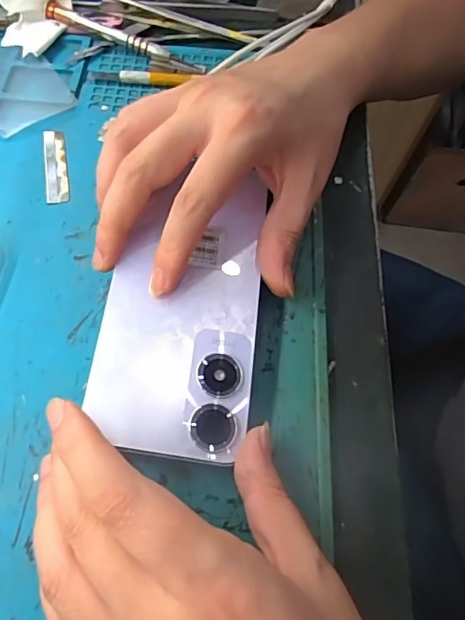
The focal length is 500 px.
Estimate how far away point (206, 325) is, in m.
0.23
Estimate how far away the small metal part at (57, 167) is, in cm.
29.7
